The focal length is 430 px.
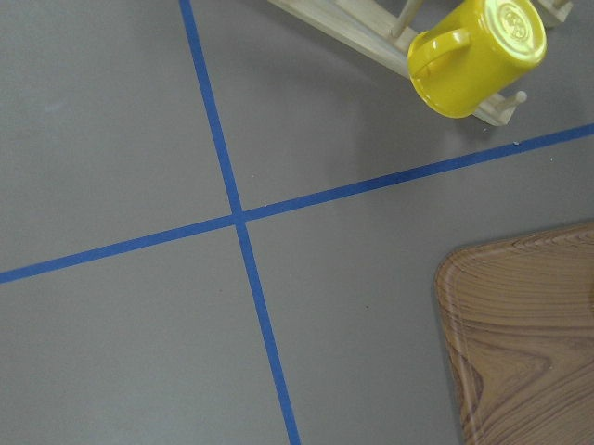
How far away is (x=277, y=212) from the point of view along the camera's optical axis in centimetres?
40.2

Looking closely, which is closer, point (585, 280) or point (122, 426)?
point (585, 280)

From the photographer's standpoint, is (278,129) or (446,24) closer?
(446,24)

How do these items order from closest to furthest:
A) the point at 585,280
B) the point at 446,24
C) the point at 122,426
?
the point at 446,24
the point at 585,280
the point at 122,426

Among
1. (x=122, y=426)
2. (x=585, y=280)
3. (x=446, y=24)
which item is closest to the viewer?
(x=446, y=24)

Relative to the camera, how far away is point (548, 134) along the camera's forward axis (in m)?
0.39

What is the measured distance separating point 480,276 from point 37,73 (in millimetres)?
448

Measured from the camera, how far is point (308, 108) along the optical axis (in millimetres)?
397

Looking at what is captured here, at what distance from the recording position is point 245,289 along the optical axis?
0.41 metres

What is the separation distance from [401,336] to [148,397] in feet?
0.81

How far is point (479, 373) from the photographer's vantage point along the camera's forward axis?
1.280 ft

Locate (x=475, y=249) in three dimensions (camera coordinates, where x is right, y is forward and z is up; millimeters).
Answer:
(162, 390, -23)

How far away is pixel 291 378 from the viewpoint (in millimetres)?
408

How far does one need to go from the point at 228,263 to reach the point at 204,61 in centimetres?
18.9

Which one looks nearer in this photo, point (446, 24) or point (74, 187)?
point (446, 24)

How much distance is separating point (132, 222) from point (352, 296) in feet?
0.71

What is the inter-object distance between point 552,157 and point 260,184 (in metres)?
0.27

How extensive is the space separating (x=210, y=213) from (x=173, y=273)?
6.7 cm

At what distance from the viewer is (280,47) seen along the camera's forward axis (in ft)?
1.30

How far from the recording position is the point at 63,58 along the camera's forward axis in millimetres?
400

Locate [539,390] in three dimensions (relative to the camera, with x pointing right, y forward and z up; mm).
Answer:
(220, 389, -151)

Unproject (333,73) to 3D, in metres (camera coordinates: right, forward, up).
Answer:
(0.034, 0.395, 0.138)

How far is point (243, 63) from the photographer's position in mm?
396
